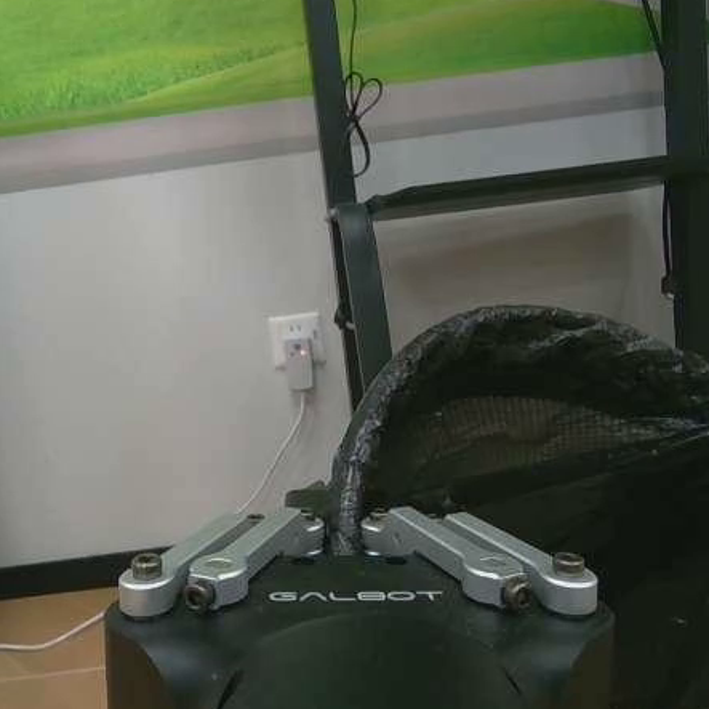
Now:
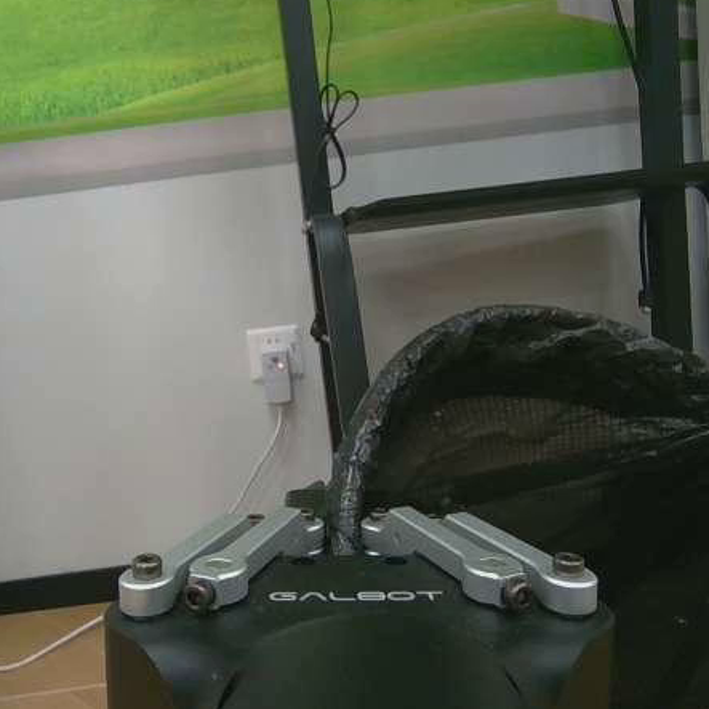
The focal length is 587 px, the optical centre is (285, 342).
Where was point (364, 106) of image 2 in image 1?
[387, 93]
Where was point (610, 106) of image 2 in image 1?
[635, 91]
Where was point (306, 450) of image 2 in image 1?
[327, 437]
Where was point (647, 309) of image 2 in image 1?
[670, 295]
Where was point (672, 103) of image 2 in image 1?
[699, 87]
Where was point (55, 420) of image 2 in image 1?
[81, 406]
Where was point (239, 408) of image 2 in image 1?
[262, 395]
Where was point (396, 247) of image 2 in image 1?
[417, 234]
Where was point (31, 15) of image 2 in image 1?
[55, 5]
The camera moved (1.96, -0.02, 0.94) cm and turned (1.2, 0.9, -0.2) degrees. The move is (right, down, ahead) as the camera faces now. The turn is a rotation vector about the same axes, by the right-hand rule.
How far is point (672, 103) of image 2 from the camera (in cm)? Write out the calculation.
Same point in image 1: (699, 87)
Lens distortion: too large to triangulate
Depth by eye ≈ 74.3 cm
